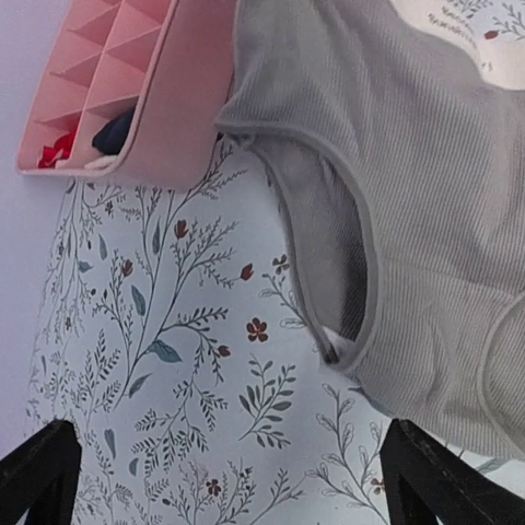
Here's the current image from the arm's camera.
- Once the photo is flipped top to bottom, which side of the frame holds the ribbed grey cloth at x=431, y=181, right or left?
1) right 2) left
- 1
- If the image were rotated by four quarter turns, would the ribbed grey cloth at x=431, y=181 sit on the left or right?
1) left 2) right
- 2
